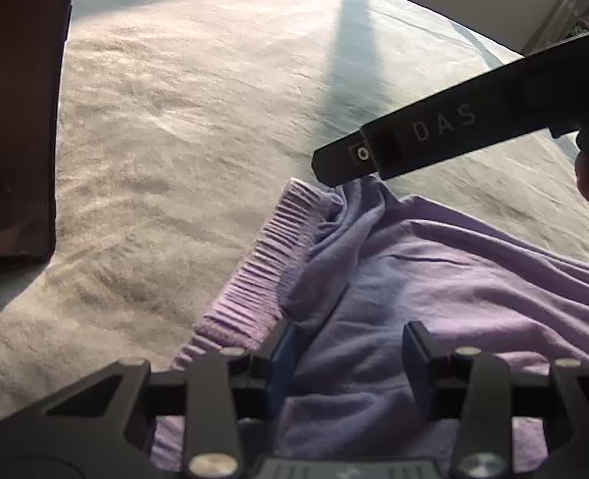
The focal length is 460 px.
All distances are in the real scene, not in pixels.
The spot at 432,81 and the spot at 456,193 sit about 29.8 centimeters from each other.
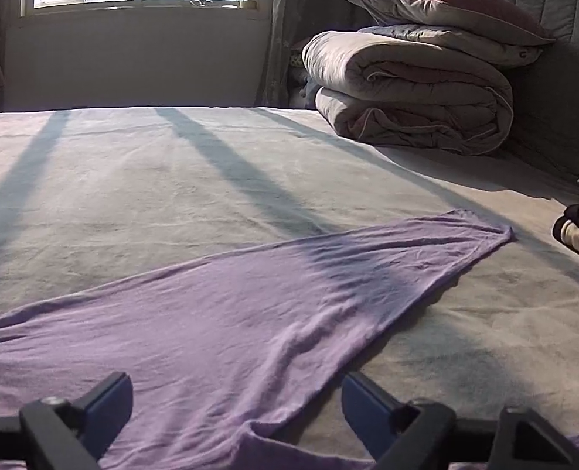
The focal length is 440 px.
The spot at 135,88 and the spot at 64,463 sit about 252.3 centimeters from each other.
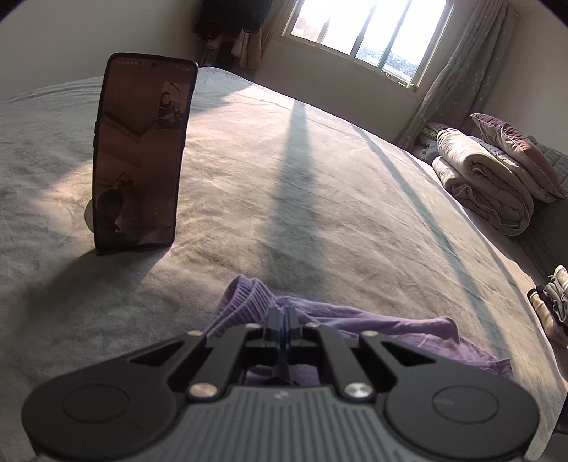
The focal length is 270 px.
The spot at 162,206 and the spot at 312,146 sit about 51.8 centimeters from each other.
